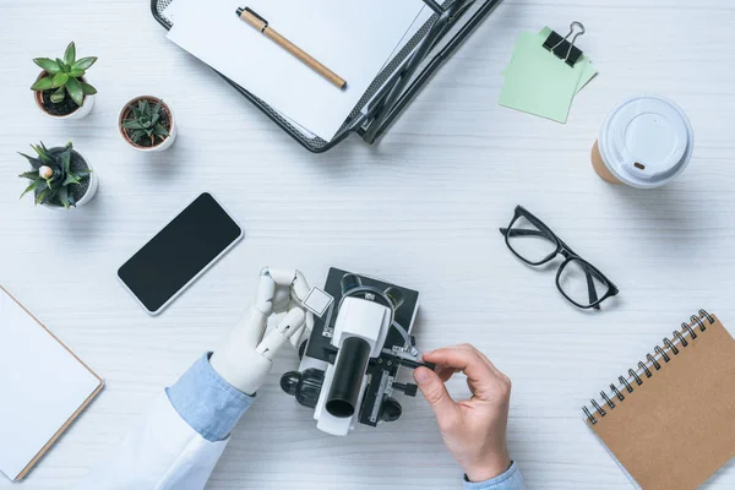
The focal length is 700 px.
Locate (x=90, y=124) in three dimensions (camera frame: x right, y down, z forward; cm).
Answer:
(-40, -17, 100)

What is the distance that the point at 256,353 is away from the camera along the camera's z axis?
864mm

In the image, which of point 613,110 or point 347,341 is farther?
point 613,110

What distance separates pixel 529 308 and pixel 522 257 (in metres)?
0.07

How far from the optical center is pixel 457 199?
39.1 inches

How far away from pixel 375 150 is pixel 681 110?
0.41 m

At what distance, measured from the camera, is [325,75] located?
36.5 inches

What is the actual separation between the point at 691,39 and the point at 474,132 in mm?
341

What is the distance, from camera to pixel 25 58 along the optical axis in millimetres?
1002

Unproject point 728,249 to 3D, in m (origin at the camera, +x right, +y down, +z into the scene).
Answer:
(0.51, 0.01, 0.99)

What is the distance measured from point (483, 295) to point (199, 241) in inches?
15.9

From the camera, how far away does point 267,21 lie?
938 millimetres

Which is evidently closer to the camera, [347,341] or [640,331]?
[347,341]

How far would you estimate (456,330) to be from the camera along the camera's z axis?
97 cm

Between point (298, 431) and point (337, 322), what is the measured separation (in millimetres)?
265

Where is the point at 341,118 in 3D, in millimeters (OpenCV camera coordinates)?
(-35, -169, 931)

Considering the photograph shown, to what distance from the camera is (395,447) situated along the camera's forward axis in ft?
3.17

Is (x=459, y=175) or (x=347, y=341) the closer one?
(x=347, y=341)

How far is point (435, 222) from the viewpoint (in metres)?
0.99

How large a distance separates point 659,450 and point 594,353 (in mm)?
153

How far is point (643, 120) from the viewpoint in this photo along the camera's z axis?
3.04ft
